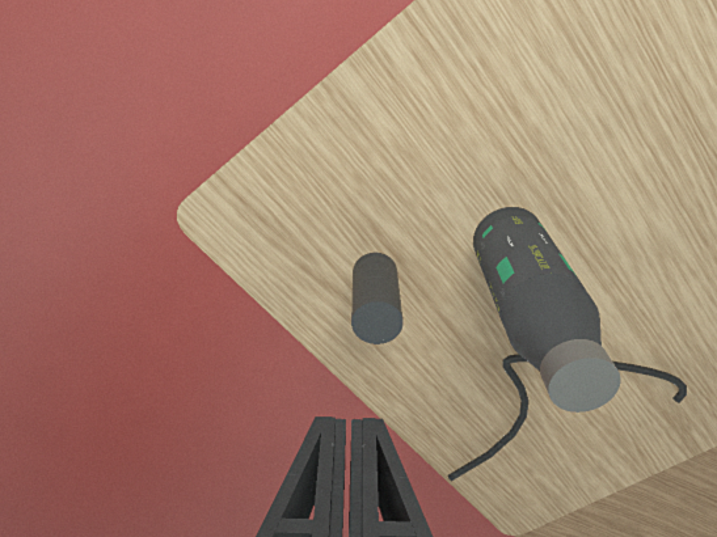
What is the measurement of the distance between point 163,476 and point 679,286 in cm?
42.8

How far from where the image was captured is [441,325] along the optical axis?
396 millimetres

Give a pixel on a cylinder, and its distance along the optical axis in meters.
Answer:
(376, 299), 0.317 meters

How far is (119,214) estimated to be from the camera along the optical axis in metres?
0.35

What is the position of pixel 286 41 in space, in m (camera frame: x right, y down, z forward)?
(-0.040, -0.124, 0.305)

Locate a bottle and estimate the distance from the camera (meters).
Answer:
(545, 309), 0.259 meters

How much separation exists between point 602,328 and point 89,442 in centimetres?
40.9

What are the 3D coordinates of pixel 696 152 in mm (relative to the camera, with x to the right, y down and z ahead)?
(201, -69, 334)

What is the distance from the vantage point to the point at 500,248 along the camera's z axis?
31.7cm

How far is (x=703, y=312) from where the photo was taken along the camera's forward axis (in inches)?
15.34

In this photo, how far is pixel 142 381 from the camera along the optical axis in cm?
42.3

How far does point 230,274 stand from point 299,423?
0.468 ft

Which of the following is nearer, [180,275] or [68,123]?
[68,123]

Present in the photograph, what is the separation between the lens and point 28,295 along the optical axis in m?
0.39

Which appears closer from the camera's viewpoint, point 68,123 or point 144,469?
point 68,123

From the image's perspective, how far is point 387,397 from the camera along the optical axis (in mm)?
429

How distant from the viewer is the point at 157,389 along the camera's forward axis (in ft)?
1.40

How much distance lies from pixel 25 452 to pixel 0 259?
0.18 metres
